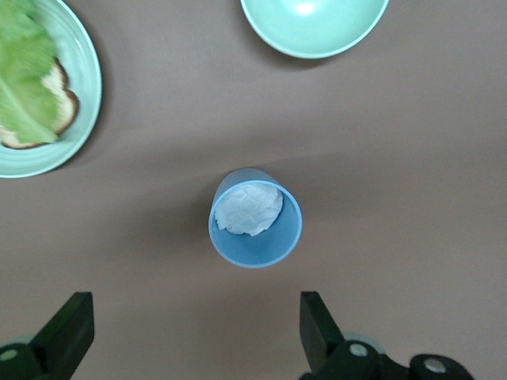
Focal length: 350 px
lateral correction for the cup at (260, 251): right
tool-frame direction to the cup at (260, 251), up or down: down
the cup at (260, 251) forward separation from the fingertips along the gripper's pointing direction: 165 mm
